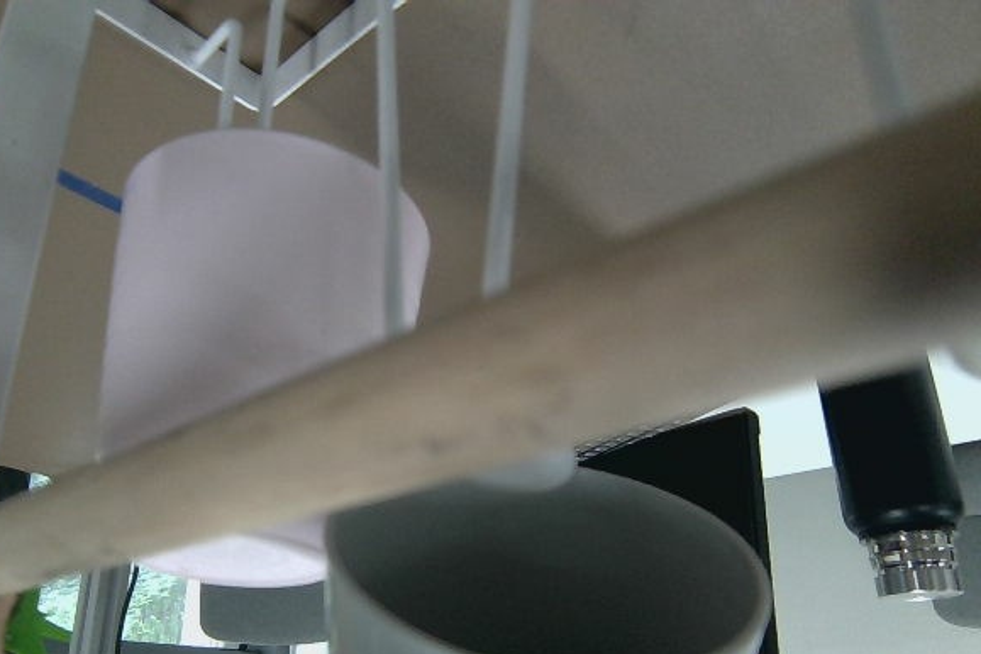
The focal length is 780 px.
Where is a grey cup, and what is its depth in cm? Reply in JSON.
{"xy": [543, 653], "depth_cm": 13.7}
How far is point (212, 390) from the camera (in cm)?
14.6
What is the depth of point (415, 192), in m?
0.312
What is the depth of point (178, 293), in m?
0.154
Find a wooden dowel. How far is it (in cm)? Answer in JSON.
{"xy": [829, 271], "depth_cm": 4.6}
